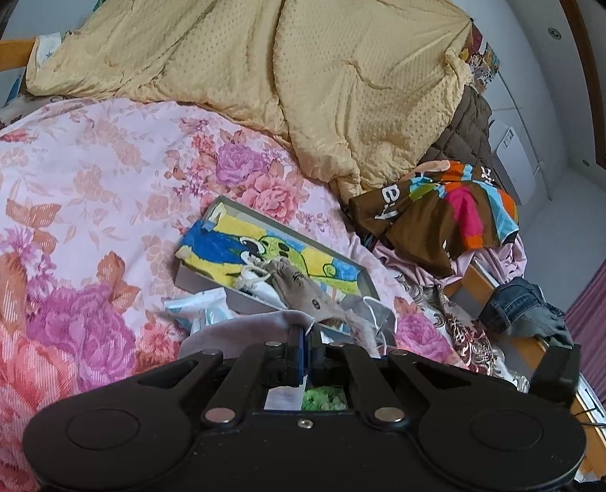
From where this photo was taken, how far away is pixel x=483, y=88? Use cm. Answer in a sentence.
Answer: Seen from the camera, pixel x=483, y=88 lies at a depth of 128.5 centimetres.
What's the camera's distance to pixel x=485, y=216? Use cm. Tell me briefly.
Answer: The distance between the lens and pixel x=485, y=216 is 67.5 centimetres.
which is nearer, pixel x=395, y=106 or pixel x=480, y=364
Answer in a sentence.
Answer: Looking at pixel x=395, y=106 and pixel x=480, y=364, what sits nearer the lens is pixel x=480, y=364.
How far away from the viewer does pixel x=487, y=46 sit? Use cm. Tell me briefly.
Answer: Pixel x=487, y=46 is at a depth of 110.5 centimetres.
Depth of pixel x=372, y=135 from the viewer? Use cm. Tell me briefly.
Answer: The photo places pixel x=372, y=135 at a depth of 87.1 centimetres.
